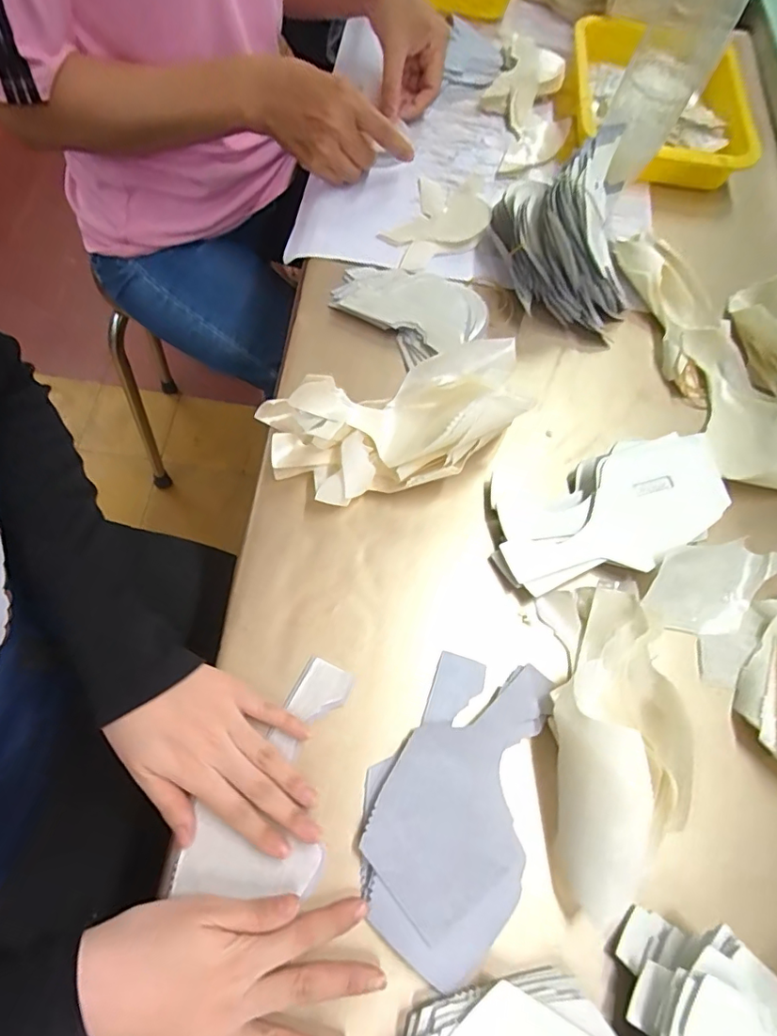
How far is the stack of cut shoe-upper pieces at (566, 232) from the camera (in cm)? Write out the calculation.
Opposite edges: (593, 137), (600, 339)
Physical size: about 19.0 cm
Apparent size = sqrt((600 - 593)^2 + (339 - 137)^2) = 202 px
Focal length: about 530 px
Depth = focal length * physical size / apparent size = 530 * 19.0 / 202 = 49.9 cm
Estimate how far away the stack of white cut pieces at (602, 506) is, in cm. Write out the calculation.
Opposite edges: (498, 567), (719, 470)
Physical size: about 19.5 cm
Apparent size = sqrt((719 - 498)^2 + (567 - 470)^2) = 241 px
Depth = focal length * physical size / apparent size = 530 * 19.5 / 241 = 42.9 cm
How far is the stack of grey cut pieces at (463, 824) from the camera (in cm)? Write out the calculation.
Opposite edges: (470, 658), (422, 979)
Physical size: about 21.2 cm
Apparent size = sqrt((470 - 422)^2 + (979 - 658)^2) = 325 px
Depth = focal length * physical size / apparent size = 530 * 21.2 / 325 = 34.6 cm
